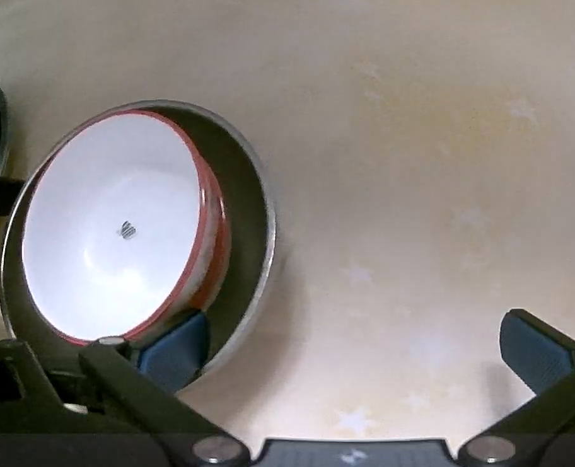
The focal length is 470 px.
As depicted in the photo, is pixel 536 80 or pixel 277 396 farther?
pixel 536 80

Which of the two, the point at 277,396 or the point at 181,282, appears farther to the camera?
the point at 277,396

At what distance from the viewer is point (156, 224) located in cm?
18.1

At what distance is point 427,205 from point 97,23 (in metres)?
0.258

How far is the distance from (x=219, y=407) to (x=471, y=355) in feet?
0.348

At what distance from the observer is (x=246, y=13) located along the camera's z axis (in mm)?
267

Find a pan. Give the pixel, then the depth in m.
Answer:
(249, 205), 0.161 m

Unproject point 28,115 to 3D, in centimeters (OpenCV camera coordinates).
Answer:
(-17.4, -7.4, 27.1)

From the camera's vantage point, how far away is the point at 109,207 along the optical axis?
18.6 centimetres

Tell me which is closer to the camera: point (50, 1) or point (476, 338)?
point (476, 338)

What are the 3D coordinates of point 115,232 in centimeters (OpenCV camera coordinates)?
(-7.2, 0.0, 18.6)

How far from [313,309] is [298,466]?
138mm

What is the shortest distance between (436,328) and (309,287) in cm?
5.6

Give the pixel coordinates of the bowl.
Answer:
(116, 230)

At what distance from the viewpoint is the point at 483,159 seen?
205 millimetres

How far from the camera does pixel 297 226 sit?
8.24 inches

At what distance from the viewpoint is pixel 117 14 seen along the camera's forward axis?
29.2 centimetres

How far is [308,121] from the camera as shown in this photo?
0.229 meters

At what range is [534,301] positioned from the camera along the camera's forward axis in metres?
0.177
